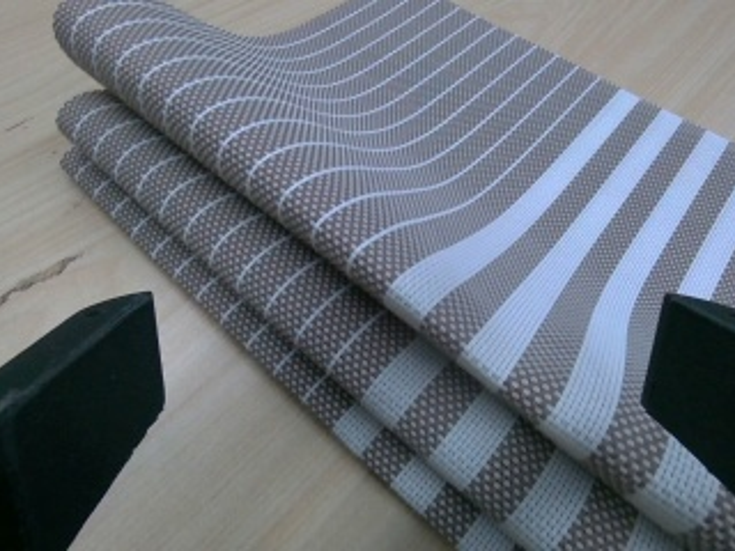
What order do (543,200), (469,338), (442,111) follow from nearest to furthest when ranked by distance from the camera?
(469,338) → (543,200) → (442,111)

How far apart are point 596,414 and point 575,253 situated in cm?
9.9

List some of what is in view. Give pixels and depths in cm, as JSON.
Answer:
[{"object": "cloth", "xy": [467, 230], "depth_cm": 19.4}]

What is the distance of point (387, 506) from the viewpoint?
145 millimetres

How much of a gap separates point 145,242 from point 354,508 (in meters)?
0.117

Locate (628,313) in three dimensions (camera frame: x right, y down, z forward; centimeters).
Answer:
(9.3, 1.4, 17.9)

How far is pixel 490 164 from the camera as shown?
0.735 feet

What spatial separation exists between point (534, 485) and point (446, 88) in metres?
0.196

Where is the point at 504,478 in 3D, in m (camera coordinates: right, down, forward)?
(0.034, 0.050, 0.123)

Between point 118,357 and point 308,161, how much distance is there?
0.087 m

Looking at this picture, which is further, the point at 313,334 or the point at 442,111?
the point at 442,111

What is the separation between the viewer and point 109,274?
179 mm

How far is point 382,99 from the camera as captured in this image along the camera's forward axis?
0.242 m

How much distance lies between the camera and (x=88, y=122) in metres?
0.177

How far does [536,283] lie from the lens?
0.564ft

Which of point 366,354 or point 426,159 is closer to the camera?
point 366,354

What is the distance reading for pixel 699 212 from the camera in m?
0.218

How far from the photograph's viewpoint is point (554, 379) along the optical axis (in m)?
0.116
